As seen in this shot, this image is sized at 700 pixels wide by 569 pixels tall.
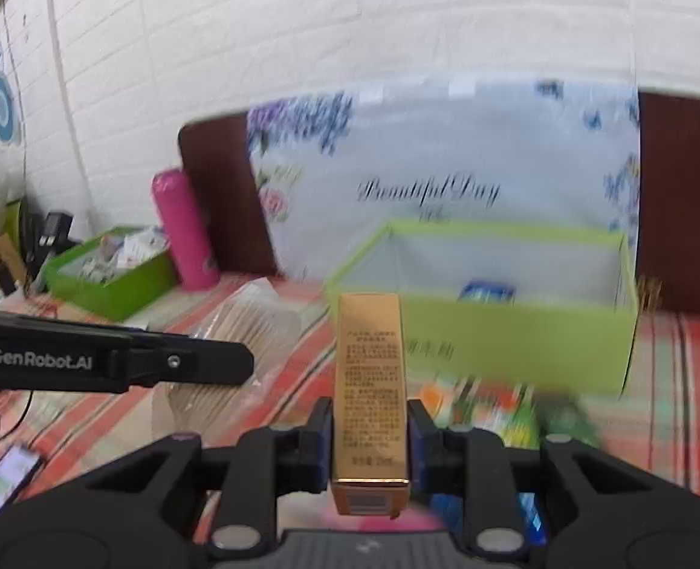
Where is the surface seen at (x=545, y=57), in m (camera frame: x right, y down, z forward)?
(0.202, -0.240, 0.395)

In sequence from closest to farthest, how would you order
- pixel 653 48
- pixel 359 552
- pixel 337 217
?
1. pixel 359 552
2. pixel 653 48
3. pixel 337 217

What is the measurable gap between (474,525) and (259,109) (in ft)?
1.96

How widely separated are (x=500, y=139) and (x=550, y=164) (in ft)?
0.19

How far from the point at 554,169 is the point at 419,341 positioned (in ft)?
0.76

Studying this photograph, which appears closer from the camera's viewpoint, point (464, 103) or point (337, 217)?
point (464, 103)

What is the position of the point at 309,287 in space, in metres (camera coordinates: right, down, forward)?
(-0.056, 0.004, 0.625)

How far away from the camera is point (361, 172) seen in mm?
535

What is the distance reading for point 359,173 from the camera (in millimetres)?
538

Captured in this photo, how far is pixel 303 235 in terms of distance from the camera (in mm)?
623

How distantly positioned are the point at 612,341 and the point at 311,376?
0.937 feet

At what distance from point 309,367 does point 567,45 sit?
0.43 metres

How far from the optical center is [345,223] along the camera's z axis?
1.908 feet

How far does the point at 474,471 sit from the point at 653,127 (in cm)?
43.7

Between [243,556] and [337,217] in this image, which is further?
[337,217]

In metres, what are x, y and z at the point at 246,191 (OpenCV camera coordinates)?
(-0.152, -0.137, 0.639)

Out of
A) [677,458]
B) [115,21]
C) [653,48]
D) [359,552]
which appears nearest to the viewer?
[359,552]

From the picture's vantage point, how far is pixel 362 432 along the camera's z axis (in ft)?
0.38

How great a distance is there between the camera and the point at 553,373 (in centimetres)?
34.9

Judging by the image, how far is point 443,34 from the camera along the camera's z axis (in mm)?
434

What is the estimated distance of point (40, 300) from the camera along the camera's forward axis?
76.5cm

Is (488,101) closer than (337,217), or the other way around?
(488,101)

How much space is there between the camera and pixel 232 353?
0.15 m
